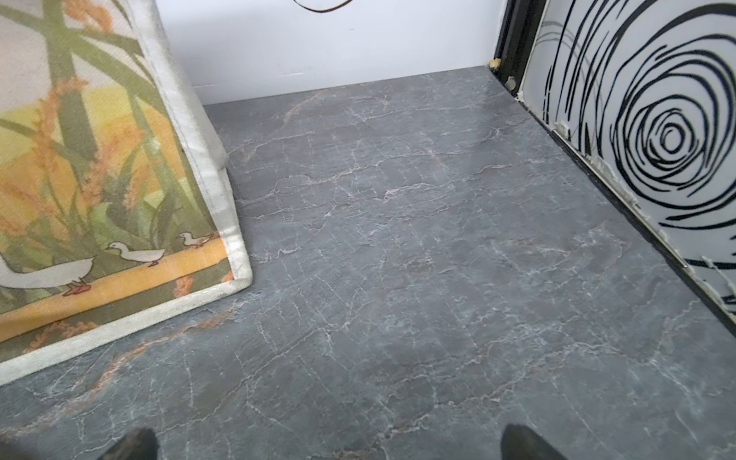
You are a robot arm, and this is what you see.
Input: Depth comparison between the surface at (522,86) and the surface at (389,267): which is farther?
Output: the surface at (522,86)
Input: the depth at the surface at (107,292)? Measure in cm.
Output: 20.9cm
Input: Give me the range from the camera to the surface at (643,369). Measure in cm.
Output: 19.8cm
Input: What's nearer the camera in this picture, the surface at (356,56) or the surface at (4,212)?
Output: the surface at (4,212)
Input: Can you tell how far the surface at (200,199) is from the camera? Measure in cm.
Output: 19.2cm
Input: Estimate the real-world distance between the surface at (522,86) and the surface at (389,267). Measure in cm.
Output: 35.3cm
